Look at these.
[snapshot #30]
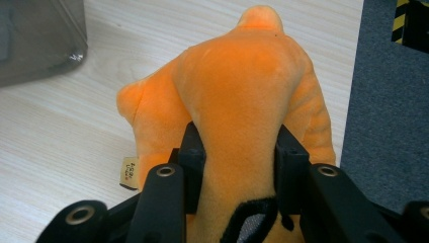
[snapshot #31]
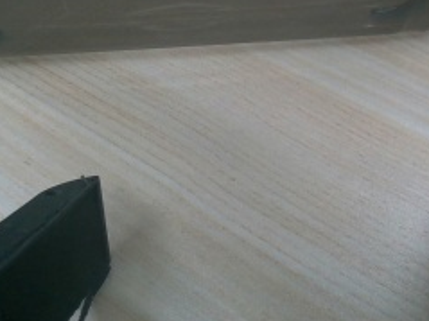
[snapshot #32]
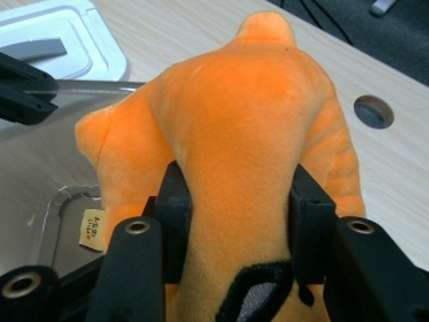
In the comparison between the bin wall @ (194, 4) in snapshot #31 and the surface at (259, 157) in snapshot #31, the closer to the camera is the surface at (259, 157) in snapshot #31.
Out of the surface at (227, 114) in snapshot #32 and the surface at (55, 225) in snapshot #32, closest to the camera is the surface at (227, 114) in snapshot #32.
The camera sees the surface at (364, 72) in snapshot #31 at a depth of 12cm.
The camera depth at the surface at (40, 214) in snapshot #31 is 7cm.
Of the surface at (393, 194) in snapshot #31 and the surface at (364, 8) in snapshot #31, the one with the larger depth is the surface at (364, 8) in snapshot #31.
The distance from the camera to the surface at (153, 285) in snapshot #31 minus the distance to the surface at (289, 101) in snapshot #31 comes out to -2cm.
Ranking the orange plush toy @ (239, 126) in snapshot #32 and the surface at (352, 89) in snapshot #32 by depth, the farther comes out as the surface at (352, 89) in snapshot #32.
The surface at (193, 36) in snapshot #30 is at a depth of 24cm.
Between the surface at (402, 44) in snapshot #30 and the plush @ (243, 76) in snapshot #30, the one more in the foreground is the plush @ (243, 76) in snapshot #30.
